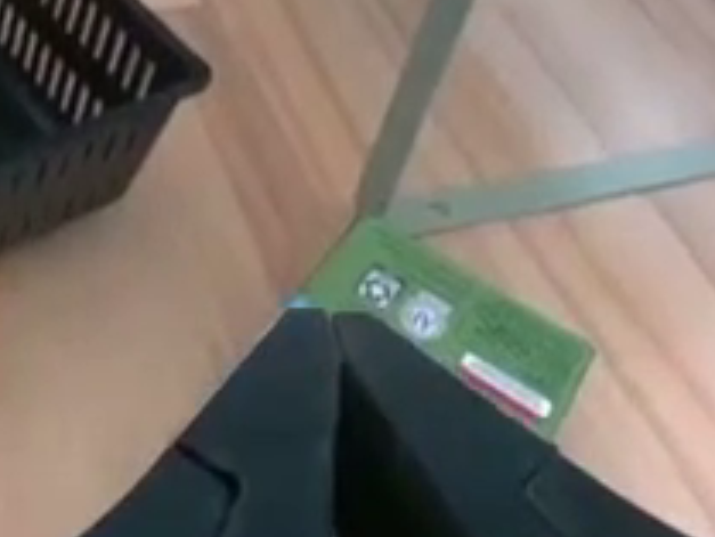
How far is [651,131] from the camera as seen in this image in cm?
41.8

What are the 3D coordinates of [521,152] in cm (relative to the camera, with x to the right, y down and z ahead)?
(5.6, -4.1, 39.1)

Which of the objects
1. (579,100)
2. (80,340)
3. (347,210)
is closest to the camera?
(80,340)

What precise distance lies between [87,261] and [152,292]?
20mm

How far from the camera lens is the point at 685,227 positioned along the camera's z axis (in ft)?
1.28

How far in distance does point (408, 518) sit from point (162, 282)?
0.801 ft

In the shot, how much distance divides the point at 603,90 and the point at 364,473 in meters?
0.36

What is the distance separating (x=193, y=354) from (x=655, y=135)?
206mm

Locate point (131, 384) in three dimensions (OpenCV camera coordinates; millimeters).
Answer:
(-60, 30, 288)

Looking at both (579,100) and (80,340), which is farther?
(579,100)

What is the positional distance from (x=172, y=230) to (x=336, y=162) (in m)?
0.07

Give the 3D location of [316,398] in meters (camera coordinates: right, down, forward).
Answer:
(-0.003, 0.010, 0.085)

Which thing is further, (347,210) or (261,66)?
(261,66)

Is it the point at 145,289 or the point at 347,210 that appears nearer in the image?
the point at 145,289

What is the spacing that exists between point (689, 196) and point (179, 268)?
0.19 m

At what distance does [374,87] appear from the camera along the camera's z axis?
1.287 feet

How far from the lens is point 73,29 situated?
0.31 meters

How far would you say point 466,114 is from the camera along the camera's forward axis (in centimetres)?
39.6

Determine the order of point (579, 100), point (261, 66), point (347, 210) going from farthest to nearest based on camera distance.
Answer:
1. point (579, 100)
2. point (261, 66)
3. point (347, 210)

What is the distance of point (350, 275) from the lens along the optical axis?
0.972ft

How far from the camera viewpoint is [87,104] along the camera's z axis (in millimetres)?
318

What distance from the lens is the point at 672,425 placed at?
0.33 metres

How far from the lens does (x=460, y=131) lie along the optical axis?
38.8 centimetres
